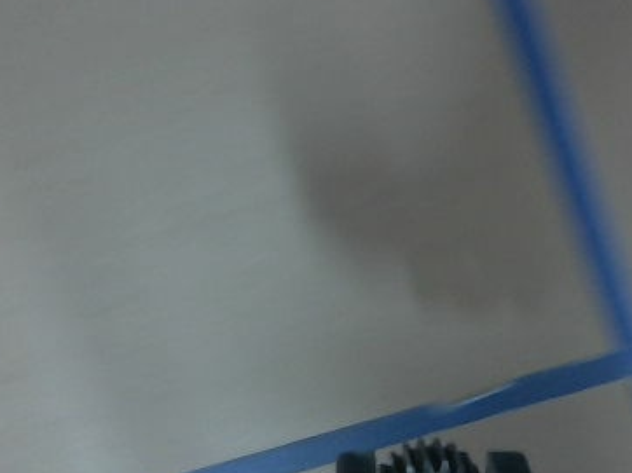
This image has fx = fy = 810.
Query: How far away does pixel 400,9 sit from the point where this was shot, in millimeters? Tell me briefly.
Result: In camera coordinates, pixel 400,9 has a depth of 213 mm.
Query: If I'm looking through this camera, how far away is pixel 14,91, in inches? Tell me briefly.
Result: In this image, the depth of pixel 14,91 is roughly 8.9 in.
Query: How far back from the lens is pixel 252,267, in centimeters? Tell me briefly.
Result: Pixel 252,267 is at a depth of 23.1 cm.
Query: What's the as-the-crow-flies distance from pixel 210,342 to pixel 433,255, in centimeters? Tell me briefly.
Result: Going straight from pixel 210,342 to pixel 433,255 covers 6.9 cm.
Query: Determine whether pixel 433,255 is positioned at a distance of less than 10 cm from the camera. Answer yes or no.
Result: no
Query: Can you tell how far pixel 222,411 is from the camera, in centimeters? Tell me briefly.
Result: Pixel 222,411 sits 24.2 cm from the camera.
